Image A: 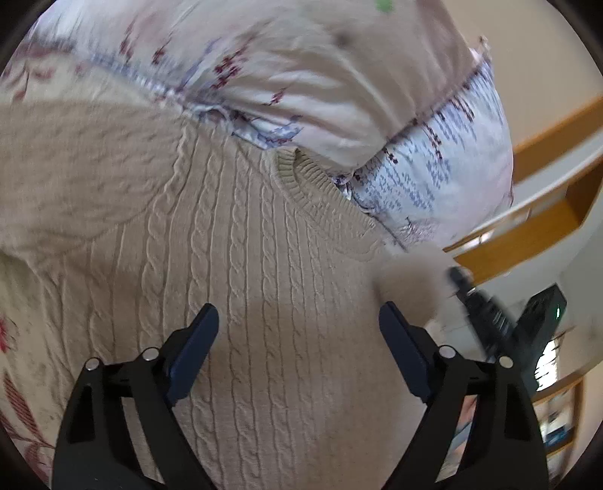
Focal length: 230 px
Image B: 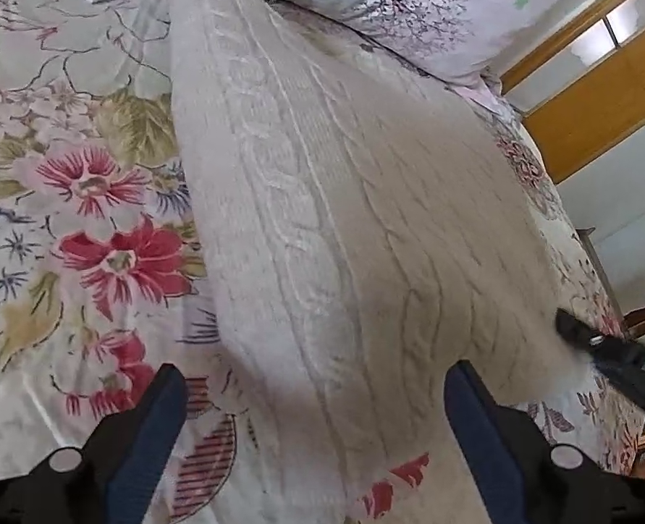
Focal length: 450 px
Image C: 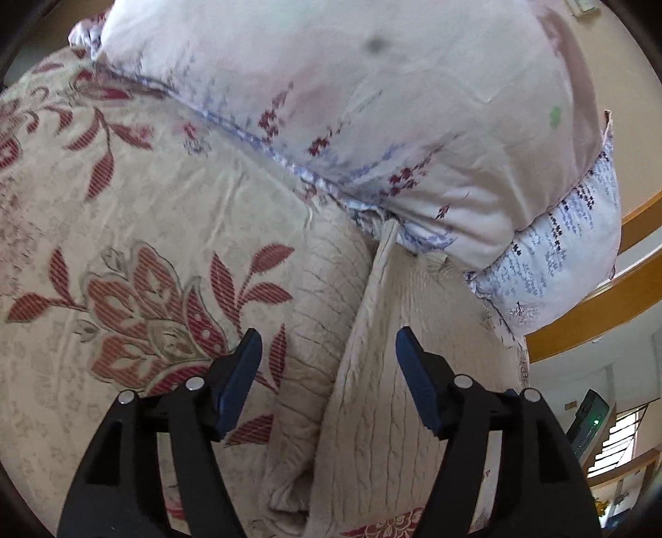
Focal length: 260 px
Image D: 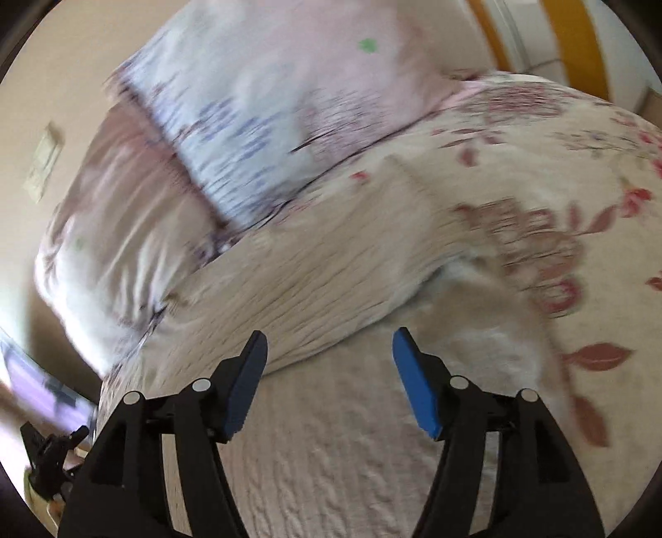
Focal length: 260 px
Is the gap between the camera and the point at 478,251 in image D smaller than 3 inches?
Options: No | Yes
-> No
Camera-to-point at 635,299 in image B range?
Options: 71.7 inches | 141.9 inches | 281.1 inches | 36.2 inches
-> 141.9 inches
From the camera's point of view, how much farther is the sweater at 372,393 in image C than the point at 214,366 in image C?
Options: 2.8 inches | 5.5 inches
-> 2.8 inches
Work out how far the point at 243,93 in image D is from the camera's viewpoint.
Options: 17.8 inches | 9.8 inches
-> 9.8 inches
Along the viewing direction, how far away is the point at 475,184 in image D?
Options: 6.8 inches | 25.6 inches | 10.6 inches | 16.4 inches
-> 6.8 inches
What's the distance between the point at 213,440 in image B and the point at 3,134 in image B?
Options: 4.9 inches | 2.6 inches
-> 4.9 inches
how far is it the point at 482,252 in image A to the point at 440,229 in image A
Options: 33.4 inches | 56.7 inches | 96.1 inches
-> 56.7 inches
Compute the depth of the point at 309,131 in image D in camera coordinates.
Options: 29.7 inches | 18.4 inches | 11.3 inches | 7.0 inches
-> 11.3 inches
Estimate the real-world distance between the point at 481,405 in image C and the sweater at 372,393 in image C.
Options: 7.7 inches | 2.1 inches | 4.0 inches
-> 4.0 inches
